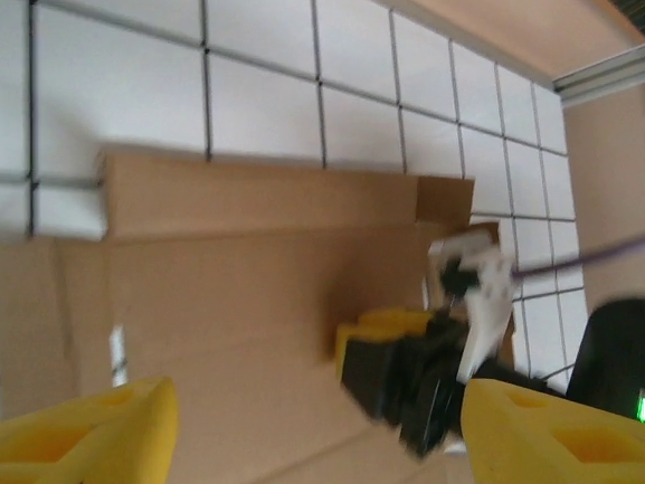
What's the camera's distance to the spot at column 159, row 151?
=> 265 mm
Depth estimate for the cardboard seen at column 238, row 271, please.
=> 291 mm
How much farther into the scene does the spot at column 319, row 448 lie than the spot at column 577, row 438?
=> 245 mm
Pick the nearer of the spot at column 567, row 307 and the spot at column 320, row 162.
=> the spot at column 320, row 162
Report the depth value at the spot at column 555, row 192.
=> 629 mm
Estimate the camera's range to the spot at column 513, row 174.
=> 556 mm
